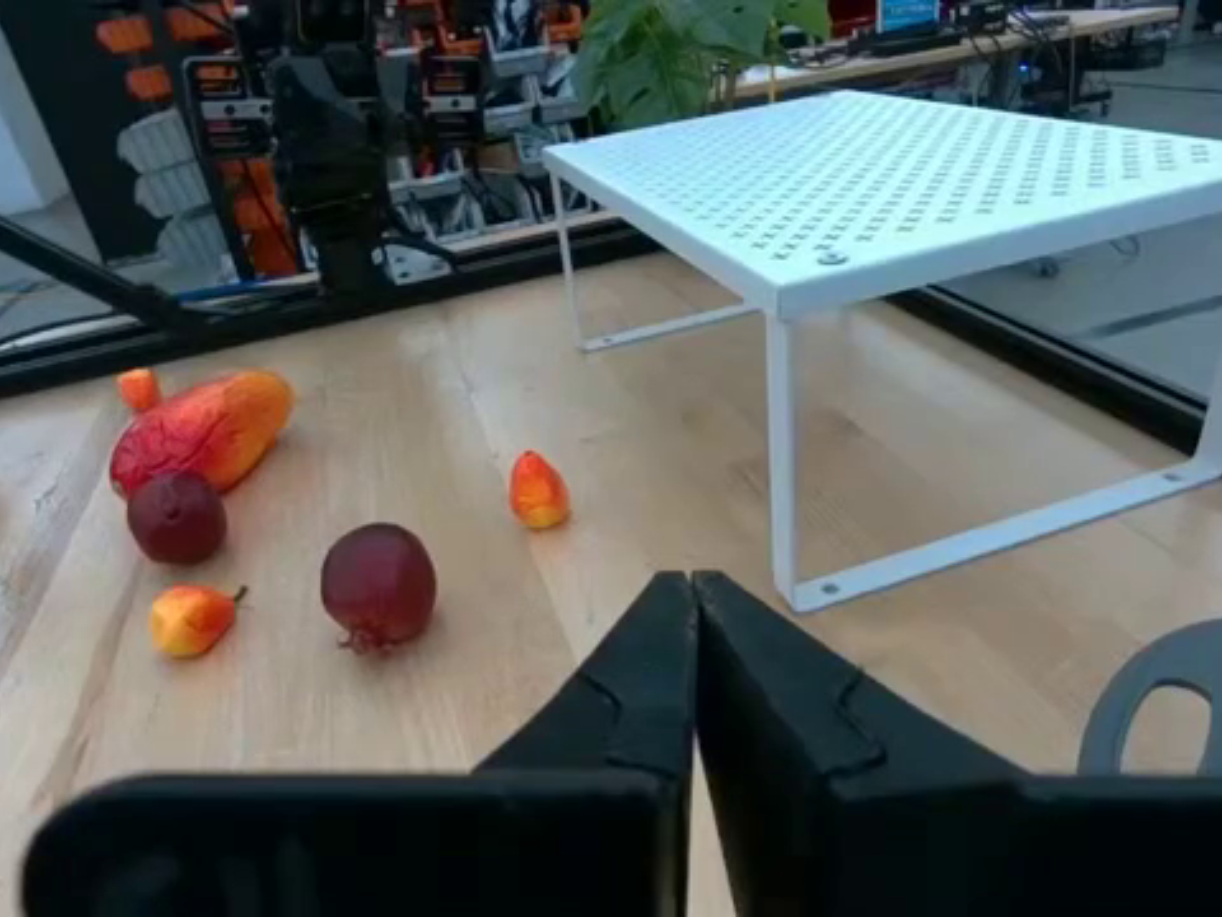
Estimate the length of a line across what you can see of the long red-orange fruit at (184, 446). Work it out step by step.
Real size ~ 9.8 cm
Opposite edges: (111, 471), (290, 411)
Size in the image = sqrt((290 - 111)**2 + (471 - 411)**2) = 189 px
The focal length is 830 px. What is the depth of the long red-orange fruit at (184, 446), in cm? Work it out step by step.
Distance from the camera = focal length * real size / size in the image = 830 * 9.8 / 189 = 43.0 cm
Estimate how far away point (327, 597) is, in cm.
31.8
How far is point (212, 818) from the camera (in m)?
0.04
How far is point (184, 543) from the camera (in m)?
0.38
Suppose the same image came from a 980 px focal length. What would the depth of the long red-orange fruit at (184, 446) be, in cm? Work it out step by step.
Distance from the camera = focal length * real size / size in the image = 980 * 9.8 / 189 = 50.8 cm
